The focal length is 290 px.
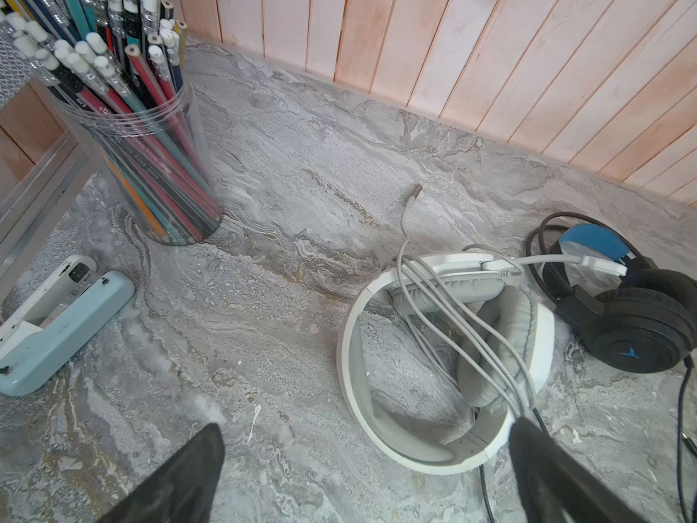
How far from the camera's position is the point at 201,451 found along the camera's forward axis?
8.4 centimetres

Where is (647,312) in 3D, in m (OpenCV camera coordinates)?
(0.327, 0.052, 0.298)

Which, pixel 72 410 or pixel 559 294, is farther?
pixel 559 294

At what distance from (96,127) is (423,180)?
1.197 feet

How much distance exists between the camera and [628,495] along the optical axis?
0.981ft

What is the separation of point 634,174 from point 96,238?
35.32 inches

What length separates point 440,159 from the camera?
0.467 m

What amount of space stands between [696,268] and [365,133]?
63.6 centimetres

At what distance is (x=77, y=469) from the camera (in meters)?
0.230

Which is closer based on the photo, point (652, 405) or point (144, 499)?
point (144, 499)

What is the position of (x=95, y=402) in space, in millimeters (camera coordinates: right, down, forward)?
(-206, 108, 250)

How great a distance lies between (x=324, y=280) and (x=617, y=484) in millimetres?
390

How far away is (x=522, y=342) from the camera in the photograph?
0.239m

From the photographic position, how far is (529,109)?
511 millimetres

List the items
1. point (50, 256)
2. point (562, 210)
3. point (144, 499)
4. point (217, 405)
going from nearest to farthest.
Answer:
point (144, 499), point (217, 405), point (50, 256), point (562, 210)

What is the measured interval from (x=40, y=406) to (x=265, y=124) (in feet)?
1.178

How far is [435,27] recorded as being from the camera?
43.9 centimetres

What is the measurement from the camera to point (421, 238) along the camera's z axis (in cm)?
39.1

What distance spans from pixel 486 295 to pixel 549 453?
212 mm

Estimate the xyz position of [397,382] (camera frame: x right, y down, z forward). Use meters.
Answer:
(0.052, 0.119, 0.302)

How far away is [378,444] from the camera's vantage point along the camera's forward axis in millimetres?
237

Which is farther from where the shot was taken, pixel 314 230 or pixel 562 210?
pixel 562 210

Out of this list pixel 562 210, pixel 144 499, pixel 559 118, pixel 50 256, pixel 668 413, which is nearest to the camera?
pixel 144 499
